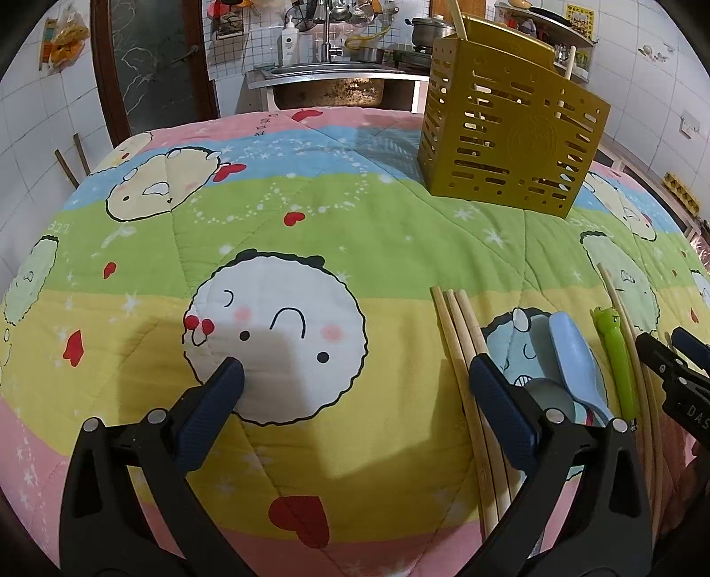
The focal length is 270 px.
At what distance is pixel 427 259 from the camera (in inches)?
6.21

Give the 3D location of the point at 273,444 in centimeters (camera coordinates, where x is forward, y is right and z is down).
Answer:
(9.2, -3.3, 6.5)

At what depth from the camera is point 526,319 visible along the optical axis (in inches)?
5.20

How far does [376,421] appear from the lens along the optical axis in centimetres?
10.1

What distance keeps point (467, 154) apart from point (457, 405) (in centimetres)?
17.3

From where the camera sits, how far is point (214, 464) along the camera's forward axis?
83mm

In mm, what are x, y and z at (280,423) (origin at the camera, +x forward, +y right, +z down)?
(99, -30, 57)

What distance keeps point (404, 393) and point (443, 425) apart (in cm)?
2.3

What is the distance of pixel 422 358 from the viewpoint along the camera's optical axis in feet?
0.392

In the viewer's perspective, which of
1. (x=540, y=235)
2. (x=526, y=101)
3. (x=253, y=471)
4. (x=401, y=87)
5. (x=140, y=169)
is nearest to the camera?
(x=253, y=471)

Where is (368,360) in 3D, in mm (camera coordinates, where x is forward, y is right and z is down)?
(119, 6, 34)

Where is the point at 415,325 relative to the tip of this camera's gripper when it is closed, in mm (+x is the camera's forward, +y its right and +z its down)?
(0, 30, -14)

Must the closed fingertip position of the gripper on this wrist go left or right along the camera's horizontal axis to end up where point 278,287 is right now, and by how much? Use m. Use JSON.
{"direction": "left", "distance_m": 0.040}

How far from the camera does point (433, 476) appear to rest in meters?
0.086

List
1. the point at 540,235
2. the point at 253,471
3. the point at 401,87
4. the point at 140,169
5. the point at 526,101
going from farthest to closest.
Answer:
the point at 401,87, the point at 140,169, the point at 540,235, the point at 526,101, the point at 253,471

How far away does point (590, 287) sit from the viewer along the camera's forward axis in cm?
14.6

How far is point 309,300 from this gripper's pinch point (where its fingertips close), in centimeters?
3.5

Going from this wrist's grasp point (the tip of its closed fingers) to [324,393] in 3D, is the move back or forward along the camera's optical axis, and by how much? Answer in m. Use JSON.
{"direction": "back", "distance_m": 0.022}

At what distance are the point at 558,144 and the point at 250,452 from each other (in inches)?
11.14

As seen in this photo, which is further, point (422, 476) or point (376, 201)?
point (376, 201)

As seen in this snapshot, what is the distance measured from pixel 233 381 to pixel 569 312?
0.189 m

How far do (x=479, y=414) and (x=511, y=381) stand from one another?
26 millimetres

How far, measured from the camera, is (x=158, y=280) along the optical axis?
13.8 cm

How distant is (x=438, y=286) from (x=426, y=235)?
42mm

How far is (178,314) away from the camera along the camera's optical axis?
0.413ft

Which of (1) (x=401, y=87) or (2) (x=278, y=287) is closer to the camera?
(2) (x=278, y=287)

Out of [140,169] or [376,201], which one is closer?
[376,201]
